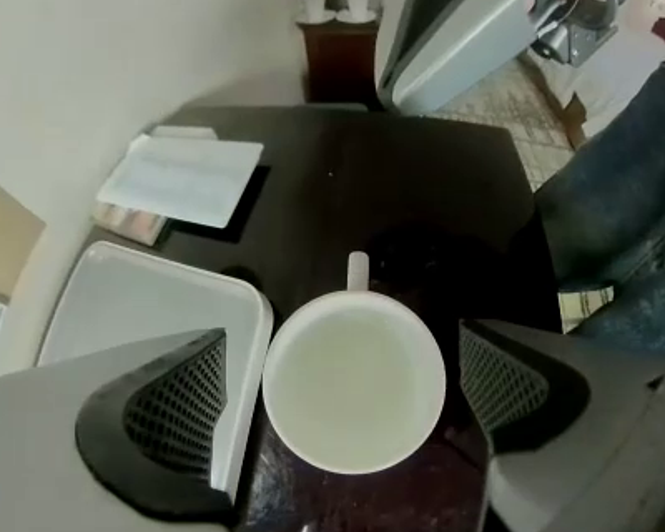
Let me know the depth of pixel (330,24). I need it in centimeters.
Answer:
around 62.3 cm
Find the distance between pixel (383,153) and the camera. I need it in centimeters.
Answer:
around 27.7 cm
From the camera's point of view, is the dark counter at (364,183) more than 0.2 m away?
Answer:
yes
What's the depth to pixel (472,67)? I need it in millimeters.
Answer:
around 75 mm
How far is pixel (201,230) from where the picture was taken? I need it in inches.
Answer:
around 9.8 in
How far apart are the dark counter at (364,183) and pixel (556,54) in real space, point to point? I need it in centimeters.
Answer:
around 20.8 cm
